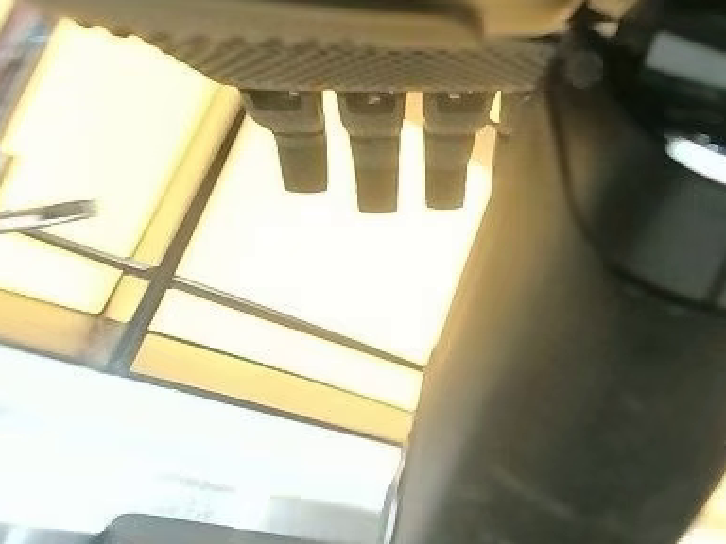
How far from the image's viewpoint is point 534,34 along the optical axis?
0.194 ft

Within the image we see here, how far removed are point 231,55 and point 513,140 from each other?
3.6 cm

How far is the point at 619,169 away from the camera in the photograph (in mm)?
46

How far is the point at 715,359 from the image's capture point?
49 millimetres

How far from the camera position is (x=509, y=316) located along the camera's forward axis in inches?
2.31

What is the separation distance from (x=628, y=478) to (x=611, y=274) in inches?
1.00

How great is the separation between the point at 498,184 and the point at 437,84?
2.2cm

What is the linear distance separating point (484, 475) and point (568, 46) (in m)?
0.049

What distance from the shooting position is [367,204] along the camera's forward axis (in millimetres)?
143

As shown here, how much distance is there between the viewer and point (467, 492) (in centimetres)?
7.1

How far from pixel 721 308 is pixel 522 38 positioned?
3.5cm

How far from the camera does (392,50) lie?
0.066 m

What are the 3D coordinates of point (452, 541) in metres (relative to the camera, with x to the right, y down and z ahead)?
(0.012, 0.036, 0.077)

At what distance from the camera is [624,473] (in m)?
0.059

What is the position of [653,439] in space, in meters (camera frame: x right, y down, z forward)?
(0.029, 0.017, 0.055)

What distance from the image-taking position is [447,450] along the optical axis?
7.2cm

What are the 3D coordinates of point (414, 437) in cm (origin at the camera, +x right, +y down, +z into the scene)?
(0.7, 2.4, 8.2)
